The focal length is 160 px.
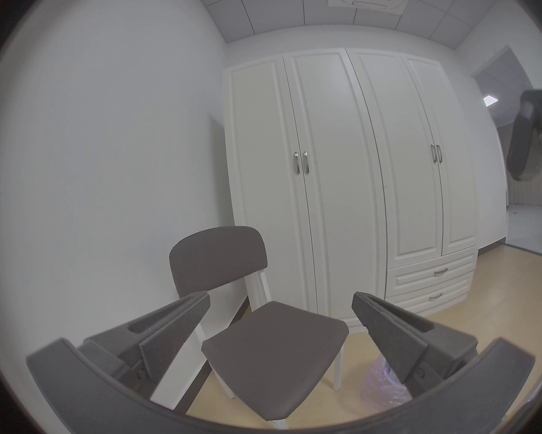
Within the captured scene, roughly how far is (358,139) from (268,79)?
61.5 cm

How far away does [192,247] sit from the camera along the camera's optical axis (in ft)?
1.593

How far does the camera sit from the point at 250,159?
80.7 cm

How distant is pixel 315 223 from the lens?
770 millimetres

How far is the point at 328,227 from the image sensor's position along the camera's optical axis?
75.8 centimetres

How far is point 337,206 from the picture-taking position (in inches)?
29.09

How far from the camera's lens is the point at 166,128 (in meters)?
0.673

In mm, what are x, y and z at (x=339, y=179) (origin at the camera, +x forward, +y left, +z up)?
(725, -332, 182)

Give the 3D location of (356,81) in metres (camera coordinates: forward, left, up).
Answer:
(0.641, -0.467, 0.759)

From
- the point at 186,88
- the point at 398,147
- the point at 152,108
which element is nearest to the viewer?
the point at 152,108

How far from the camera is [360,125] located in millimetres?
673

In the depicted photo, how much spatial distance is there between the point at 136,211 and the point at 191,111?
29.47 inches

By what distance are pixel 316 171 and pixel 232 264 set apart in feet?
1.868

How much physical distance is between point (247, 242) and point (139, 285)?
1.504 feet

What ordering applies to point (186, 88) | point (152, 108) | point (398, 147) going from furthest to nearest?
point (186, 88) → point (398, 147) → point (152, 108)

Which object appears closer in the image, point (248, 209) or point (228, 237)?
point (228, 237)

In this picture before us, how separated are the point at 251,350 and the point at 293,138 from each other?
35.14 inches

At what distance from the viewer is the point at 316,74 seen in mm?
685

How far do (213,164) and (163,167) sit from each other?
1.545 feet

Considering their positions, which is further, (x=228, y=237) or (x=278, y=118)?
(x=278, y=118)

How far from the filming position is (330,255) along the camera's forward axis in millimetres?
769

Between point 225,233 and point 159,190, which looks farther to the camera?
point 159,190

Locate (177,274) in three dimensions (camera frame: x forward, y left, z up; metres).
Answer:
(0.433, 0.285, -0.173)
